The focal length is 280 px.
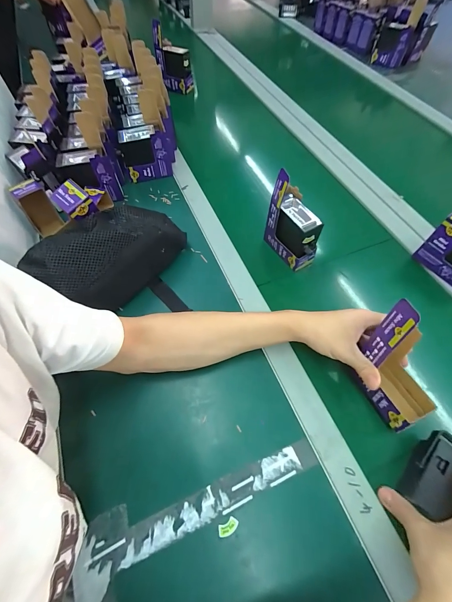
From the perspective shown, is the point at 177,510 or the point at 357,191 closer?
the point at 177,510

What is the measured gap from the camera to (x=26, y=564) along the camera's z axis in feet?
0.621

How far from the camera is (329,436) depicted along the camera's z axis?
37.0 centimetres

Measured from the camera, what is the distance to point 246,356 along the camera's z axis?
0.406m

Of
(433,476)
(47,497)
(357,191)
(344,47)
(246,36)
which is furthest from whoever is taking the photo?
(246,36)

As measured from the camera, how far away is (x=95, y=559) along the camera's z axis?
1.029 feet

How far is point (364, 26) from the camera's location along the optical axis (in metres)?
0.954

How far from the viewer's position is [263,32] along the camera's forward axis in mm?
1337

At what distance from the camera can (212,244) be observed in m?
0.532

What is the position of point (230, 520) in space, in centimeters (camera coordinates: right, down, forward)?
(0.4, 25.0, 32.6)

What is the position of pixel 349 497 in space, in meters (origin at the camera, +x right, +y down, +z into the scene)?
(0.145, 0.231, 0.337)

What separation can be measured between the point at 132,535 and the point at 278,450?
190 mm

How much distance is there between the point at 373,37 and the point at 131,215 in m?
1.173

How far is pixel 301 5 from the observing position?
1.210m

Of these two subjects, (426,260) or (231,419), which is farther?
(426,260)

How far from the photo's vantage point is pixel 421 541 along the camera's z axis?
0.899 ft

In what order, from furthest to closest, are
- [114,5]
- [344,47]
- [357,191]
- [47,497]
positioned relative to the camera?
[344,47]
[114,5]
[357,191]
[47,497]

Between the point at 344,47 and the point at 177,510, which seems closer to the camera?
the point at 177,510

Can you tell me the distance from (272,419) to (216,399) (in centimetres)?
7.9

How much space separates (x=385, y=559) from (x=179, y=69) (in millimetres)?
1149

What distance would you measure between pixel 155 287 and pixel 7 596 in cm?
36.6

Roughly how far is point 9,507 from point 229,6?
2.412m

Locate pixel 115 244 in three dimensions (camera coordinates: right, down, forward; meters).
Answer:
(-0.166, -0.084, 0.410)
